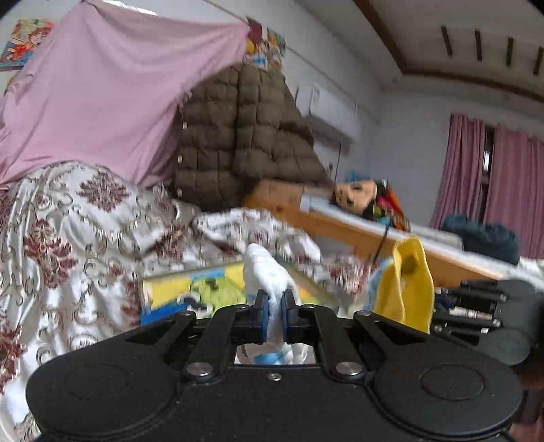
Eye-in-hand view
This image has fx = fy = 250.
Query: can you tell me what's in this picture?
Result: a black gripper is in front of a crumpled white item in a room with patterned bedding, a pink cloth, a brown quilted item and some curtains.
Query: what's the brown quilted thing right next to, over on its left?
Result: it's next to the draped pink cloth.
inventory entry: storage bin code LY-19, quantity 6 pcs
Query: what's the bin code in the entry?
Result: LY-19
Query: Which has the larger distance to the camera, the spot at pixel 368,46 or the spot at pixel 419,181? Format: JSON
Result: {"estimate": "spot at pixel 419,181"}
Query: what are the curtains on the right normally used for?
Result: they're for covering a window to block light and give privacy.
Query: Which is the more faraway one, the point at 263,273 or the floral bedspread at 68,238? Format: JSON
Result: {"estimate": "floral bedspread"}
Query: Estimate depth: the point at 360,197. Answer in centimeters. Format: JSON
Result: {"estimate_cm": 82.6}
Query: please estimate depth for the brown quilted jacket at 237,135
Answer in centimeters. Format: JSON
Result: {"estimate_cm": 90.7}
